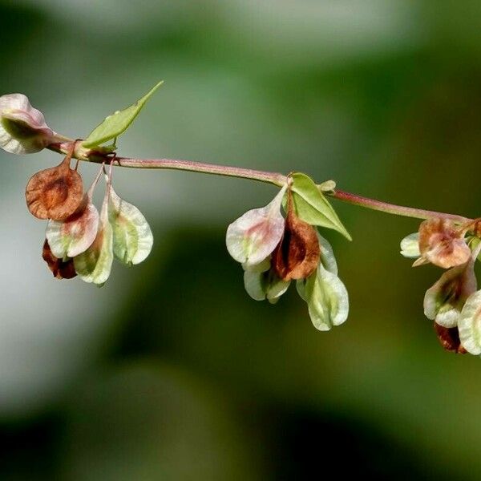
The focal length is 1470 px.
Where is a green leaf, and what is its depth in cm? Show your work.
Position in the image: (117, 122)
Edge pixels: (86, 147), (163, 82)
Apparent span = sqrt((163 - 86)^2 + (147 - 82)^2) = 101 px
Physical span: about 1.2 cm
Depth = focal length * physical span / apparent span = 1470 * 1.2 / 101 = 17.5 cm
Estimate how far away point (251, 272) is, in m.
0.19
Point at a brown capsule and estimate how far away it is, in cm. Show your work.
Position in the image: (296, 248)
Edge pixels: (291, 192), (294, 278)
Apparent span = sqrt((294 - 291)^2 + (278 - 192)^2) = 86 px
Physical span: about 1.1 cm
Depth = focal length * physical span / apparent span = 1470 * 1.1 / 86 = 18.8 cm
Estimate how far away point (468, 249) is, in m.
0.18
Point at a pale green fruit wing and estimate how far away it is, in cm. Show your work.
Position in the image: (129, 231)
Edge pixels: (111, 187), (139, 263)
Apparent span = sqrt((139 - 111)^2 + (263 - 187)^2) = 81 px
Physical span: about 1.0 cm
Depth = focal length * physical span / apparent span = 1470 * 1.0 / 81 = 18.1 cm
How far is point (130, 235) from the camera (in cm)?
18.6
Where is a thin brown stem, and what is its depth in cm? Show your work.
Position in the image: (250, 175)
Edge pixels: (51, 147), (468, 220)
Apparent span = sqrt((468 - 51)^2 + (220 - 147)^2) = 423 px
Physical span: about 5.0 cm
Depth = focal length * physical span / apparent span = 1470 * 5.0 / 423 = 17.4 cm
